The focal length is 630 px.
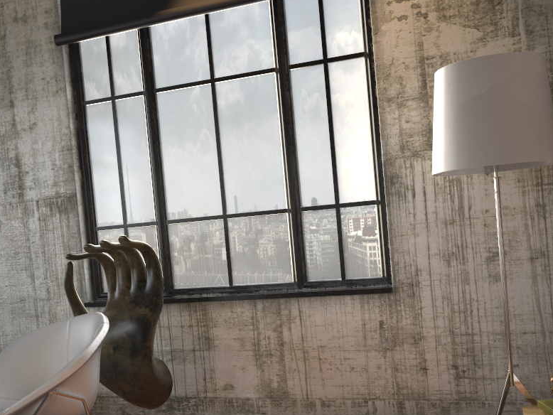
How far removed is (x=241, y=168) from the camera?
4803mm

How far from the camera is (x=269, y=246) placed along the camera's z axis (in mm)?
4724

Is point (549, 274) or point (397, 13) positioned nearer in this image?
point (549, 274)

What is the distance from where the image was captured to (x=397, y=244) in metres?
4.30

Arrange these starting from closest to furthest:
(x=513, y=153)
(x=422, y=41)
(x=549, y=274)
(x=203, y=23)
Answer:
(x=513, y=153) < (x=549, y=274) < (x=422, y=41) < (x=203, y=23)

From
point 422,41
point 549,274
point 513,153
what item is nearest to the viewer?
point 513,153

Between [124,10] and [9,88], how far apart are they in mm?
1262

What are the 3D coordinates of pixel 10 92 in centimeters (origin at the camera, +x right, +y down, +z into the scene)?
(-224, -97, 538)

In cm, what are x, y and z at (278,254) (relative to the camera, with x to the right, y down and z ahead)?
(1, 35, 471)

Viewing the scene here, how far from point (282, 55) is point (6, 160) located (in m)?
2.55

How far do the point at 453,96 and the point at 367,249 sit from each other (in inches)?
56.6

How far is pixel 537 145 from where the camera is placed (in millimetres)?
3230

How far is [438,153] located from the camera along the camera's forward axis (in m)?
3.48

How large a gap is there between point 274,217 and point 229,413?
1.54 metres

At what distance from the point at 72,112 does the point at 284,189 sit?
193 cm

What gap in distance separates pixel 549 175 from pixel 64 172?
367 cm

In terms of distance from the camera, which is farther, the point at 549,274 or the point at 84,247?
the point at 84,247

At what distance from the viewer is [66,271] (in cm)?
444

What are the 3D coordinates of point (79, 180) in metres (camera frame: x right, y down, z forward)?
(-1.63, -0.22, 5.22)

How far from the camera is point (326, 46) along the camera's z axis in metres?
4.58

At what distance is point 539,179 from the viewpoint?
4.01m

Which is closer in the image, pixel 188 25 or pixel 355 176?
pixel 355 176

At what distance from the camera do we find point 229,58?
4833mm
